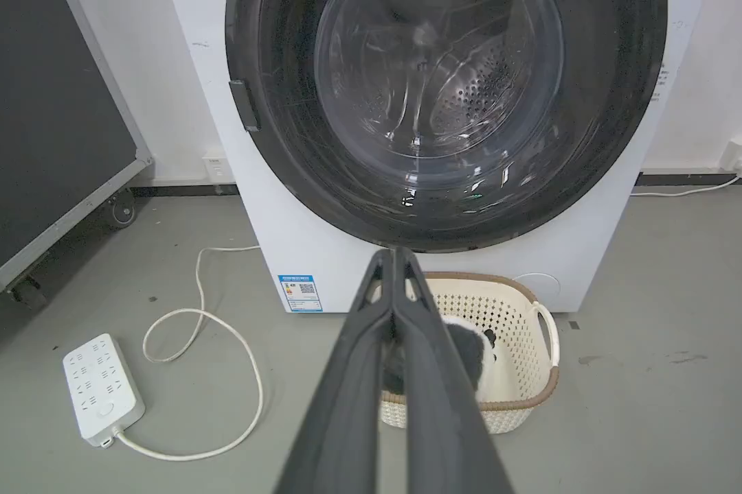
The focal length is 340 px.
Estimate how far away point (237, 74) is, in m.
0.39
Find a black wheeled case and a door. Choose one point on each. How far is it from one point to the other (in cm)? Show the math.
Black wheeled case: pixel (35, 136), depth ~ 74.4 cm
Door: pixel (289, 165), depth ~ 46.2 cm
Gap across the image ~ 72.4 cm
Depth gap = 74.4 - 46.2 = 28.2 cm
Distance = sqrt(gap across the image**2 + depth gap**2) = sqrt(72.4**2 + 28.2**2) = 77.7 cm
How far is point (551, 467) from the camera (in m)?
0.49
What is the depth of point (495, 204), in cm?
47.4
